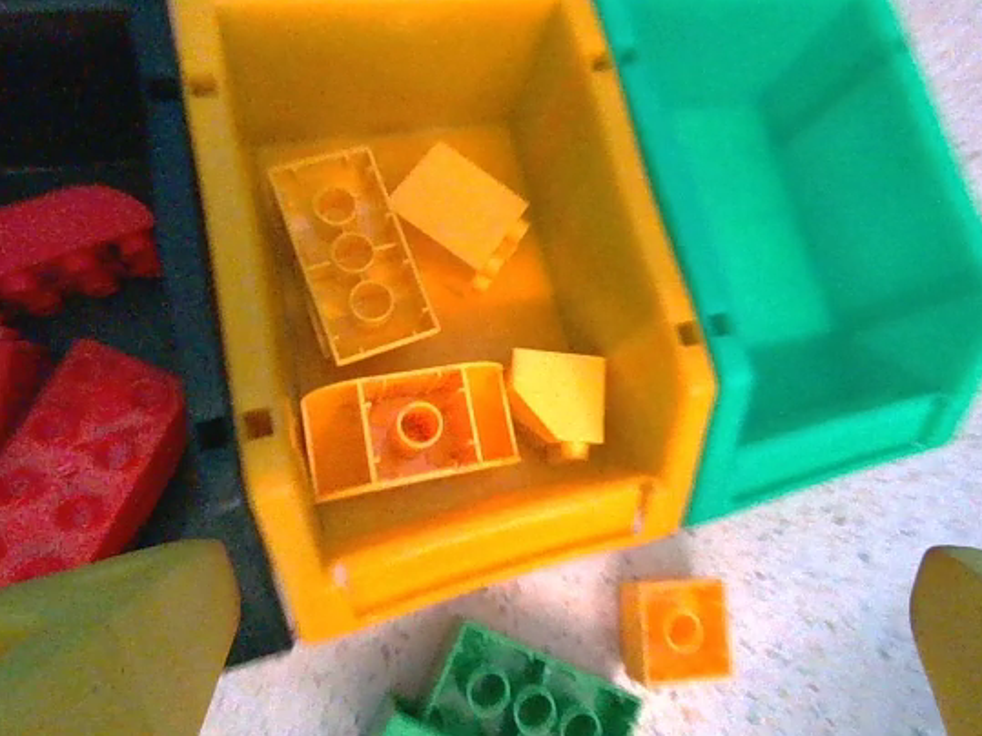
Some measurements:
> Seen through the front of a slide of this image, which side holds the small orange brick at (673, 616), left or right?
right
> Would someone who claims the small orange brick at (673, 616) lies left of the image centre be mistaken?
yes
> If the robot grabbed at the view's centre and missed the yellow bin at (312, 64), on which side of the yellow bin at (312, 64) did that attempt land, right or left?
right
